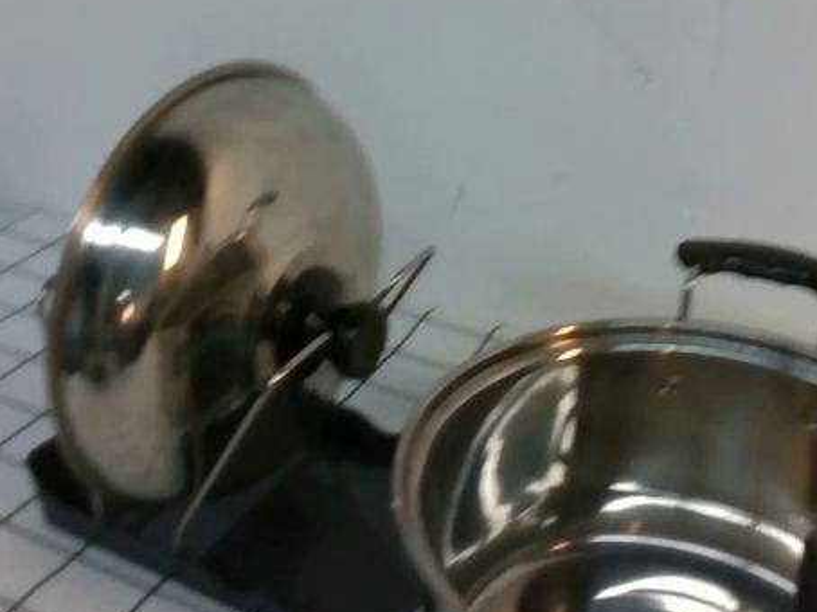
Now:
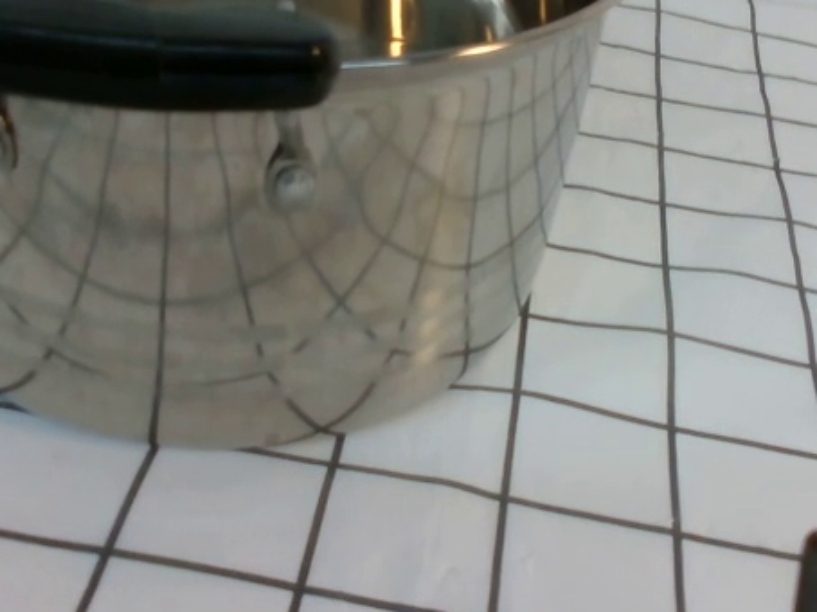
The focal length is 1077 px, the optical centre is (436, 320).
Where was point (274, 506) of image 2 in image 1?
out of view
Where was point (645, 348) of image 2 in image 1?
out of view
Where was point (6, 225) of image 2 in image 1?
out of view
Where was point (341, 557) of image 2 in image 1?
out of view
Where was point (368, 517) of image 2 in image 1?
out of view
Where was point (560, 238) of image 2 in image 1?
out of view
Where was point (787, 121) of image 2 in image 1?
out of view
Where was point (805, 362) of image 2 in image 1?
out of view
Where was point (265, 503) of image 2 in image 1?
out of view
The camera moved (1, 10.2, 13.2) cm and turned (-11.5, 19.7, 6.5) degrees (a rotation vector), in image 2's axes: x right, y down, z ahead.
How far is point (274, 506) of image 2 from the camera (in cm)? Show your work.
Same point in image 1: out of view, so can't triangulate
Depth ~ 28.5 cm
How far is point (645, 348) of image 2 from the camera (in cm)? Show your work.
Same point in image 1: out of view, so can't triangulate
Depth ~ 35.3 cm
